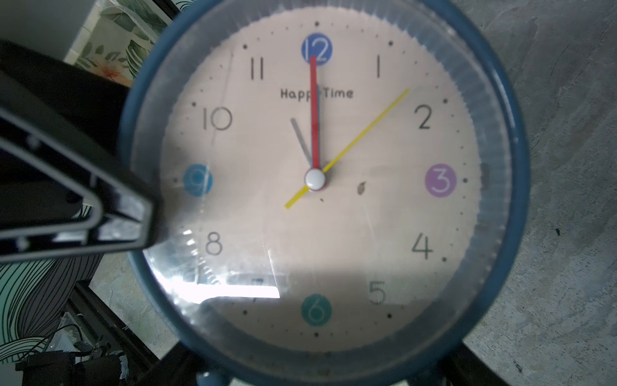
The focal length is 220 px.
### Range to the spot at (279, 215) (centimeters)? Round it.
The depth is 8 centimeters.

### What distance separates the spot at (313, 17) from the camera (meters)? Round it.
Approximately 0.08 meters.

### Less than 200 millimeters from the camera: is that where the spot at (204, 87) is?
Yes

